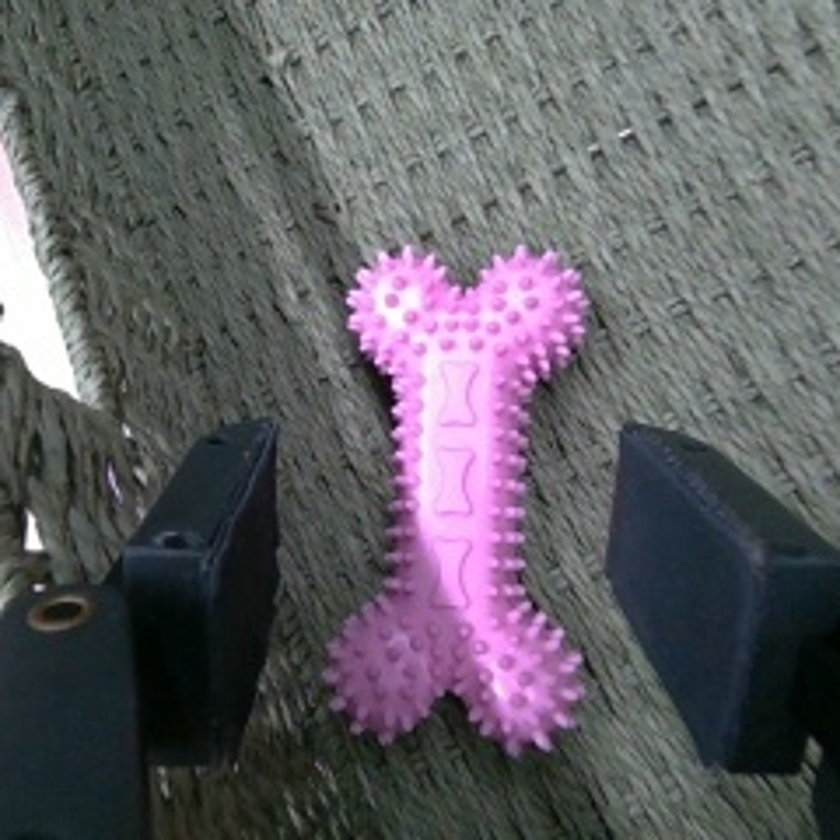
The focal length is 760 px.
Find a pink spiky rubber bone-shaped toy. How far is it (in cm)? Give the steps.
Location: (467, 344)
Edge pixels: (453, 690), (460, 287)
Span in the image = √((460 - 453)² + (690 - 287)²) = 403 px
Physical span ≈ 9.3 cm
Depth = focal length × physical span / span in the image = 760 × 9.3 / 403 = 17.5 cm
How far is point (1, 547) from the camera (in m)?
0.096
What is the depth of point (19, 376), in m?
0.115
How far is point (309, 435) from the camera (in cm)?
21.1
